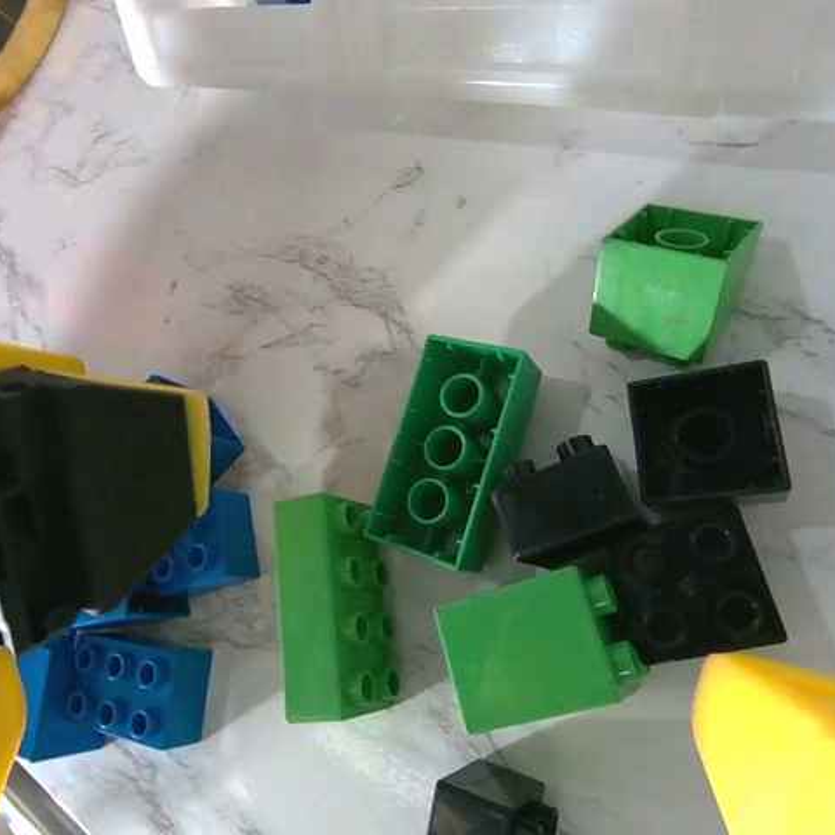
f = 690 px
Q: Estimate depth: the square green brick seen at (531, 653).
A: ~16.2 cm.
Q: How wide is the square green brick seen at (531, 653), so I know how far to open the claw?
A: ~3.9 cm.
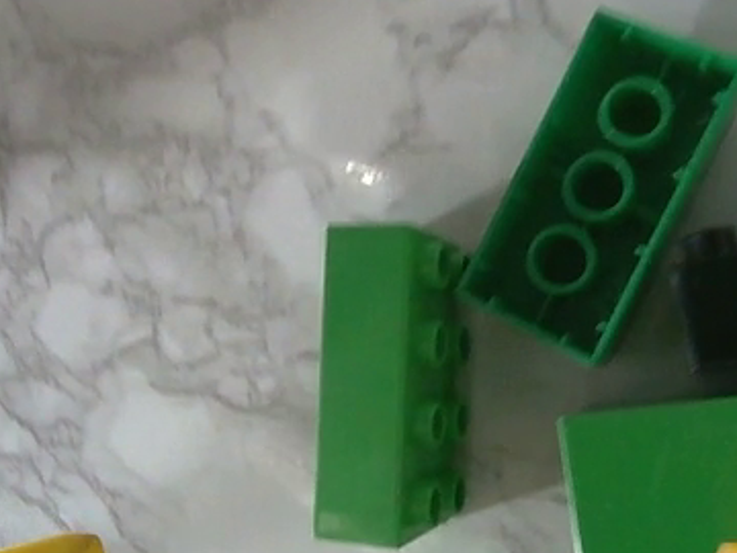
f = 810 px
Q: Estimate depth: the long green lego seen at (394, 416).
A: ~15.7 cm.
